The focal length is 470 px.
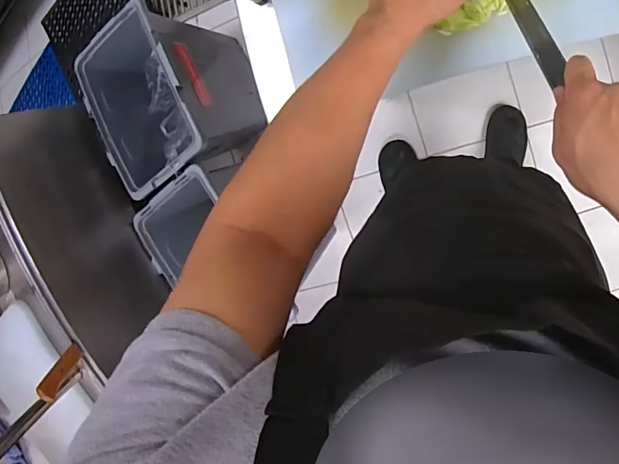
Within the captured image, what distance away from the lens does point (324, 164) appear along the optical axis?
13.26 inches

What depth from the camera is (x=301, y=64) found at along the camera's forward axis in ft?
1.62

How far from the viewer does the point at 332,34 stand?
472 millimetres

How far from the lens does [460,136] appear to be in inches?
49.40

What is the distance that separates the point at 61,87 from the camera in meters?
1.67

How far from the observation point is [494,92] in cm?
116.3

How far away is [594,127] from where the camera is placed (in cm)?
25.5
